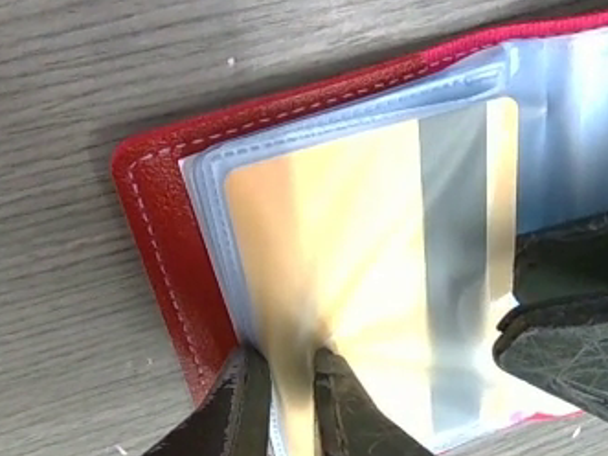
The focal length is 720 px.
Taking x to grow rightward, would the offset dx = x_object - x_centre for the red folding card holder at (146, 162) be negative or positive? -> Negative.
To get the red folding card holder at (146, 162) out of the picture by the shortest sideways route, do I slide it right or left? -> Left.
